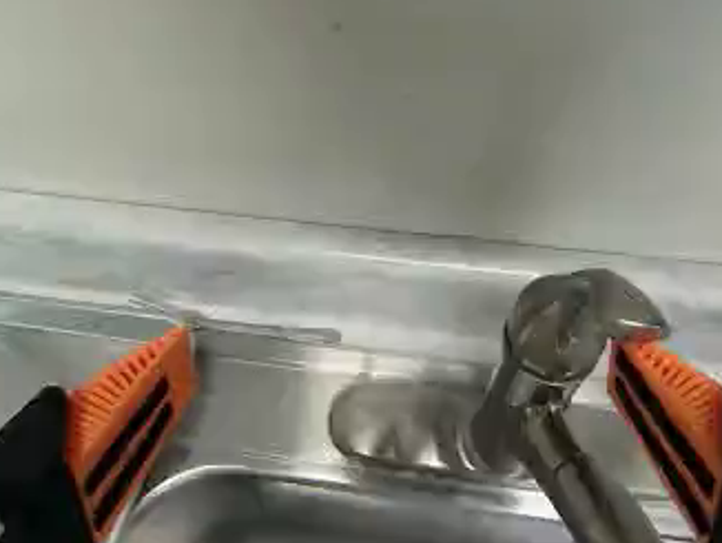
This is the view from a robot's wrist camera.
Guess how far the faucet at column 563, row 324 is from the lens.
0.243 m from the camera.
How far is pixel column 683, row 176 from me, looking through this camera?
0.295 m, roughly.
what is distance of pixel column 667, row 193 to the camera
That's 0.310 m.
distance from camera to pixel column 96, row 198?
The depth is 0.417 m.
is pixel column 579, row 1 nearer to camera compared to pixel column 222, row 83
Yes
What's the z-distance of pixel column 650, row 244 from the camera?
Around 0.351 m.
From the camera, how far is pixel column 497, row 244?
Roughly 0.377 m.
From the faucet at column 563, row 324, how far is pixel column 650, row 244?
It comes to 0.157 m.
